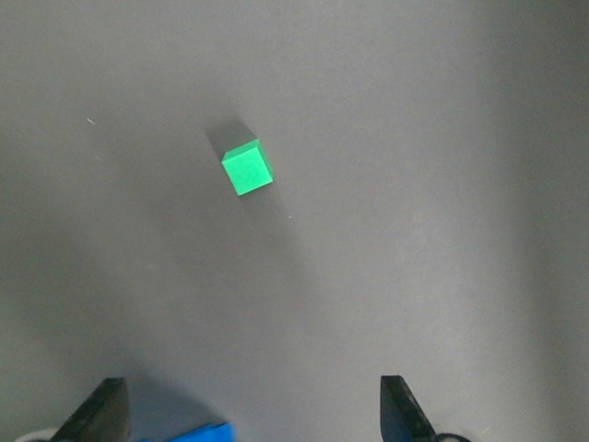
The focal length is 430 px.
Query: Compared with the point at (303, 188), is the point at (233, 423) closer to the camera?
[1] No [2] Yes
Result: 1
Query: What's the depth to the point at (292, 31)?
[1] 104 cm [2] 63 cm [3] 38 cm [4] 23 cm
Result: 3
Query: Depth-wise, which is further back, the green cube near (247, 169) or the point at (471, 365)?
[1] the green cube near (247, 169) [2] the point at (471, 365)
Result: 2
Query: camera to the point at (487, 41) distance pls
[1] 39 cm [2] 24 cm [3] 66 cm
Result: 1
Query: Measure the point at (6, 390) to the green cube near (247, 169), straight line.
[1] 62 cm [2] 43 cm
Result: 2
Query: Let me know the depth of the point at (567, 156).
[1] 86 cm [2] 44 cm
Result: 2
Query: What is the depth value of the point at (6, 390)?
[1] 92 cm [2] 160 cm [3] 52 cm
Result: 3
Query: What is the Euclidean distance between the point at (471, 365) and the point at (292, 31)?
[1] 44 cm [2] 21 cm
Result: 1
